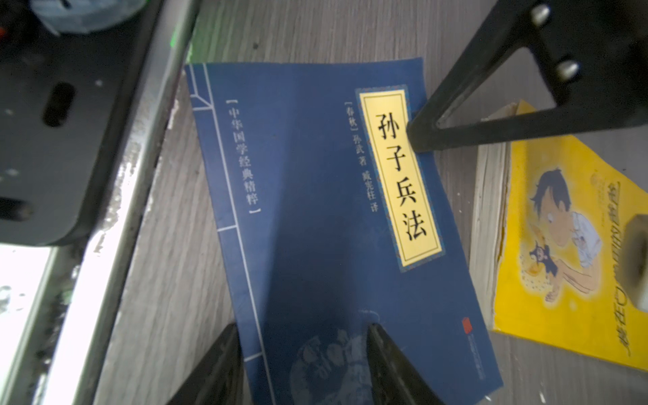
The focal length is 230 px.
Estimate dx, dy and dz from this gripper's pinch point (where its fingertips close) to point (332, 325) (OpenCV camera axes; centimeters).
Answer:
(1.1, 0.0, 0.6)

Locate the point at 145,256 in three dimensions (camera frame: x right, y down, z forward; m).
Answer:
(-0.064, 0.019, 0.089)

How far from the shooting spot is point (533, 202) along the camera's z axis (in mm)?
152

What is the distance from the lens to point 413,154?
13.4 cm

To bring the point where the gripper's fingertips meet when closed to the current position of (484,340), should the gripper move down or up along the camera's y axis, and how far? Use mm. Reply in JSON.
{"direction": "down", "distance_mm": 23}

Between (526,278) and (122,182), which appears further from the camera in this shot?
(526,278)

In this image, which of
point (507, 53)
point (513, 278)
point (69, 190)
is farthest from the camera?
point (513, 278)

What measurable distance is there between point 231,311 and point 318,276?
3.9 cm

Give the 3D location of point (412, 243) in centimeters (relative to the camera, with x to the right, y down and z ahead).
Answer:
(5.6, 2.0, 12.4)

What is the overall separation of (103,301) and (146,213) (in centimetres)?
3.2

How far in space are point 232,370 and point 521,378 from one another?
19.7cm

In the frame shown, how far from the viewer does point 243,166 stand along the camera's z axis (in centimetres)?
10.0

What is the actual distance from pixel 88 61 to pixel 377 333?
144 mm

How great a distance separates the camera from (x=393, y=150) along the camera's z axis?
0.129 meters

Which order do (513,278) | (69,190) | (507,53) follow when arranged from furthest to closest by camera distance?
(513,278)
(507,53)
(69,190)

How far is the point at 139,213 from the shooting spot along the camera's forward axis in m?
0.092

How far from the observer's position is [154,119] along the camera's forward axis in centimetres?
9.7

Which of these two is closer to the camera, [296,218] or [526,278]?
[296,218]

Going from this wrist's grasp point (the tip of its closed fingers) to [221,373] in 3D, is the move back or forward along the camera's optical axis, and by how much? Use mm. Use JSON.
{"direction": "back", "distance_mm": 26}

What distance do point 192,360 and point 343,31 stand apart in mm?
179

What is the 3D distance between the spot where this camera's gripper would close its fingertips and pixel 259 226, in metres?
0.047

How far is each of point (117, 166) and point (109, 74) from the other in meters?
0.032

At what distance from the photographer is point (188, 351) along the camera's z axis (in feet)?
0.288

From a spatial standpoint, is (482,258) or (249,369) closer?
(249,369)

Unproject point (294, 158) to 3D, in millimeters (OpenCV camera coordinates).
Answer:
(-8, -21, 108)

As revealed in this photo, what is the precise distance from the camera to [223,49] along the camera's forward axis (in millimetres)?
113

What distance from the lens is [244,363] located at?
0.079 m
